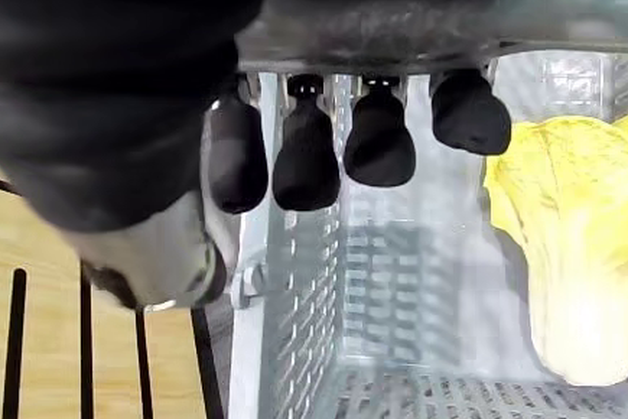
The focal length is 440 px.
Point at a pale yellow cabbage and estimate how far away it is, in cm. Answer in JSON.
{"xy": [576, 187], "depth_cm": 27.4}
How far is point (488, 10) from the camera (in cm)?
8.9
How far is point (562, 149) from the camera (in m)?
0.282
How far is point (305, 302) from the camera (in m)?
0.251
